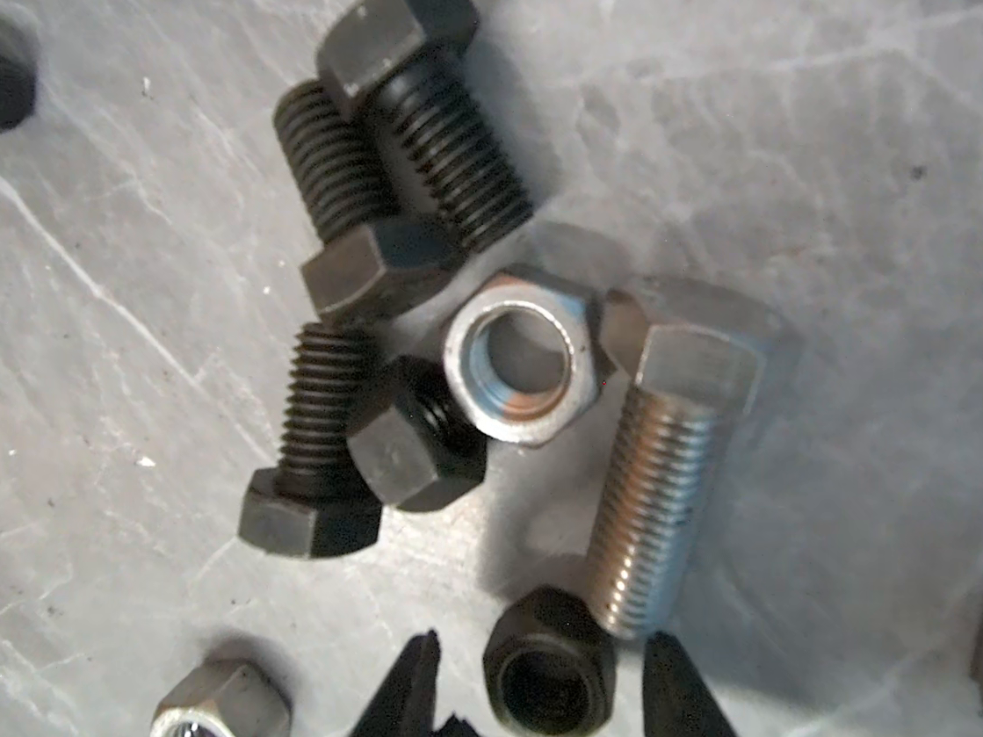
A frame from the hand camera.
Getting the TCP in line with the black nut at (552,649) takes 0.003 metres to the right and 0.001 metres up.
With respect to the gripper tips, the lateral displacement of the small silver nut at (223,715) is 0.061 metres to the left.
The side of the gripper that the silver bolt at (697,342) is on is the right.
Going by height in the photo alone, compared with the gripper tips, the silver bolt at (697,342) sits higher.
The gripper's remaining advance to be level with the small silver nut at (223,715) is 0.010 metres.
